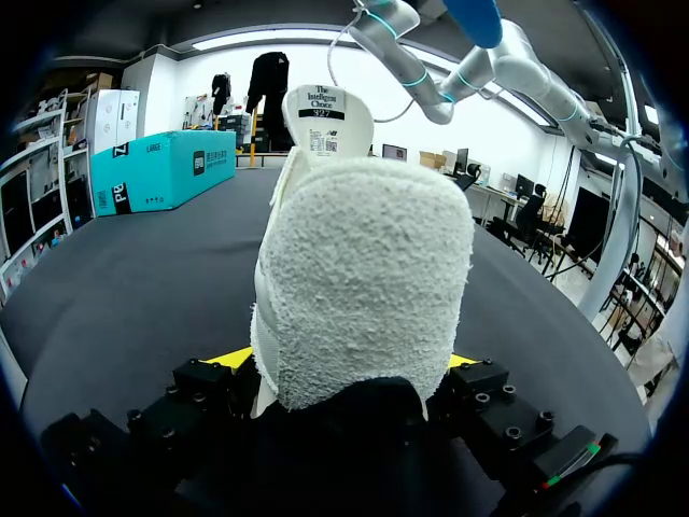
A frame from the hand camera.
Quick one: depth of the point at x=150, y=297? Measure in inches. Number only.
5.8

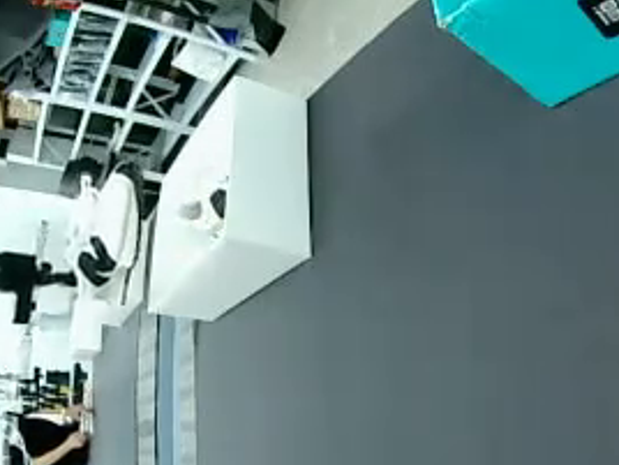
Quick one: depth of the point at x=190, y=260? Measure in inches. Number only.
39.4

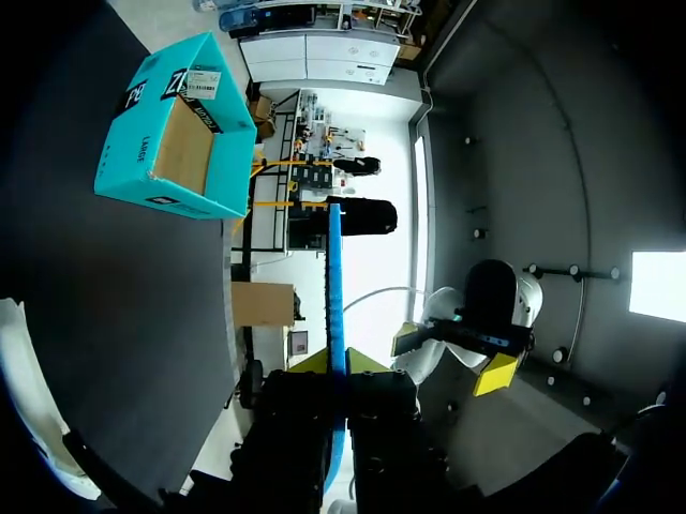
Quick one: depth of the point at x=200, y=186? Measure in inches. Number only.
21.0

